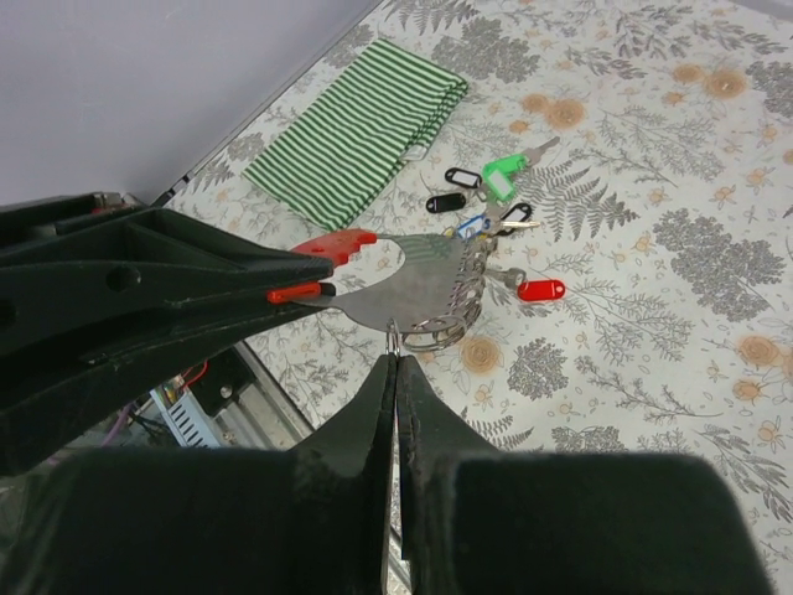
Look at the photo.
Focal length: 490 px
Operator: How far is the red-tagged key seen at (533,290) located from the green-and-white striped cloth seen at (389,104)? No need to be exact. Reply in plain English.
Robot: distance from the red-tagged key seen at (533,290) to the green-and-white striped cloth seen at (389,104) is roughly 32 cm
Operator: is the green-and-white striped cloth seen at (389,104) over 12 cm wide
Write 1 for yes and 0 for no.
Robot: 1
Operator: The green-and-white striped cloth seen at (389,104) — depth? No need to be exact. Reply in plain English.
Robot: The green-and-white striped cloth seen at (389,104) sits 64 cm from the camera.
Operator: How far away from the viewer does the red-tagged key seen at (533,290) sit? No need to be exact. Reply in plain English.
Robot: The red-tagged key seen at (533,290) appears at a camera distance of 51 cm.
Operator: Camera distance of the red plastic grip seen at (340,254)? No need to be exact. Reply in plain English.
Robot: The red plastic grip seen at (340,254) appears at a camera distance of 20 cm.
